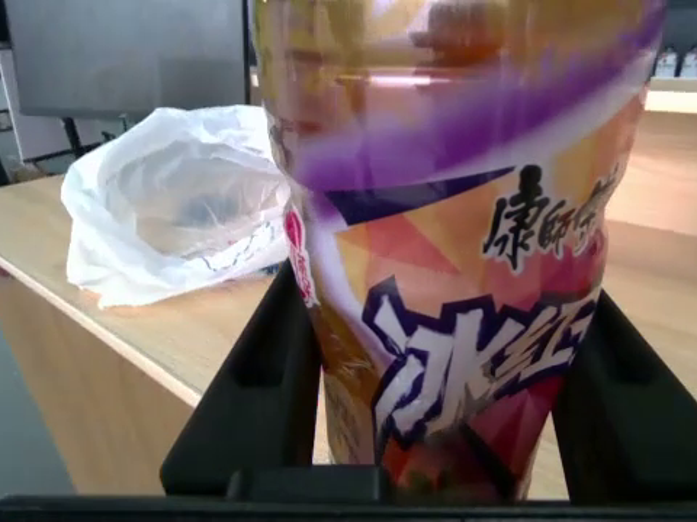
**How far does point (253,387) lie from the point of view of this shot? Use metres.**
0.08

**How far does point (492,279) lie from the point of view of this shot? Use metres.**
0.07

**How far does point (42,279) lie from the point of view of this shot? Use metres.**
0.61

